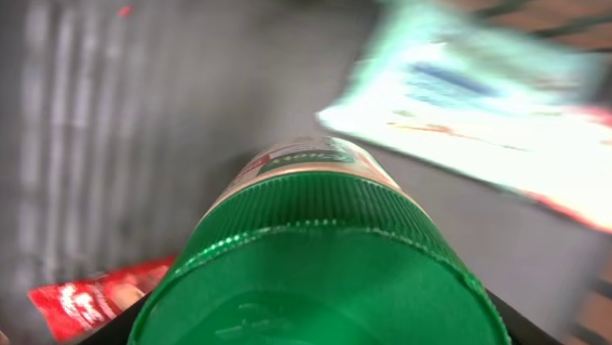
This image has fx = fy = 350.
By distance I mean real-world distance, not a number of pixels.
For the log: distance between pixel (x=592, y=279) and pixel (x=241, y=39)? 26 centimeters
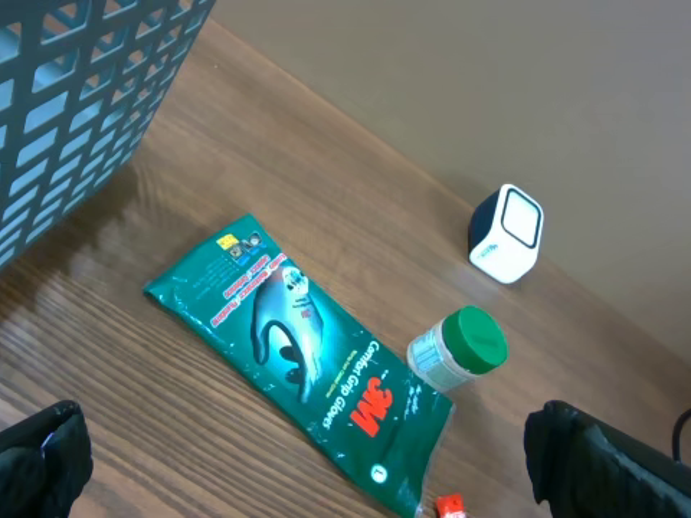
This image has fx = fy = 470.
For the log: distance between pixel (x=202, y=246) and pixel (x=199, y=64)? 32 centimeters
